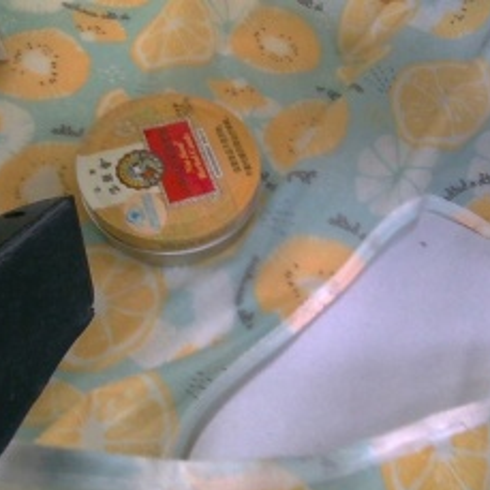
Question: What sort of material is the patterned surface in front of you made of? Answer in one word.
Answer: Fabric

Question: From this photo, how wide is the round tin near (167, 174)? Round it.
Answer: 0.07 metres

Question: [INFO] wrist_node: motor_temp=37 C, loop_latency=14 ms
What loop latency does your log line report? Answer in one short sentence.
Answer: The log line reports a loop latency of 14 ms.

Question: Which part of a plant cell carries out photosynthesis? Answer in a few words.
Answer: The chloroplast

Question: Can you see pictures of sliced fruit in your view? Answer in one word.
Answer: Yes

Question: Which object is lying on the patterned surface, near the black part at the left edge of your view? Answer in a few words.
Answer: A round, orange-gold tin

